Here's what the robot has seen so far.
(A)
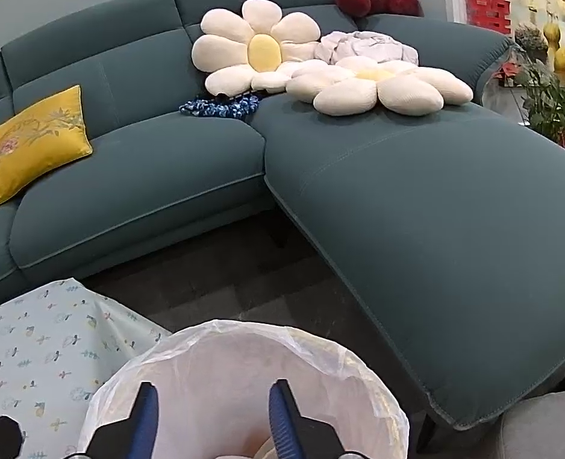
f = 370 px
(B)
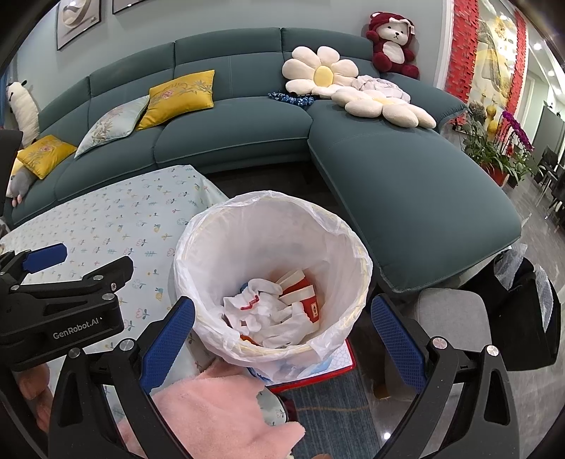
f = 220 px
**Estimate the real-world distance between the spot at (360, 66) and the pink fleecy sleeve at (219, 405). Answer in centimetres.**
176.7

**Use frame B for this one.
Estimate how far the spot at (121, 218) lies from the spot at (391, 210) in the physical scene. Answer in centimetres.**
59.3

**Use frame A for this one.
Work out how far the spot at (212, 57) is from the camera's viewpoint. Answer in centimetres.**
122.5

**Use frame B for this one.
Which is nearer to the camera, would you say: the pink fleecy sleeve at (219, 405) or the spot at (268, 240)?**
pink fleecy sleeve at (219, 405)

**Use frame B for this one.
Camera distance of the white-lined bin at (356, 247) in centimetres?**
28.9

